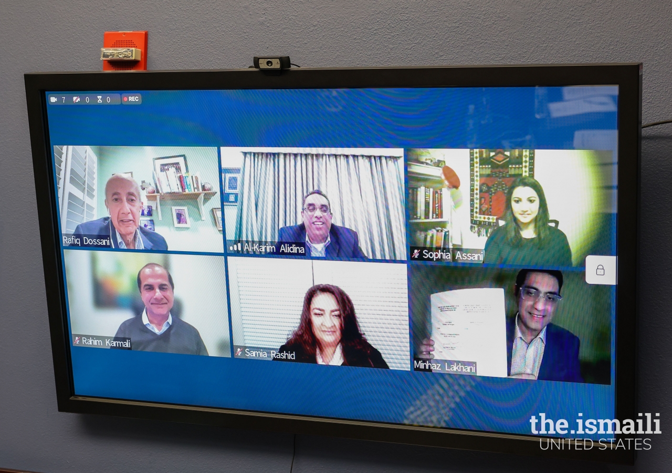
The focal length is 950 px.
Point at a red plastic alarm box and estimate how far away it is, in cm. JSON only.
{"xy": [126, 43], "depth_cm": 248.5}
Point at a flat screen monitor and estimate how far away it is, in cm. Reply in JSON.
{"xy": [345, 252], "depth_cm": 230.2}
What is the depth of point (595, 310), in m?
2.20
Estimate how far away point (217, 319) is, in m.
2.41
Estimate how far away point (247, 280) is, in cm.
236.7
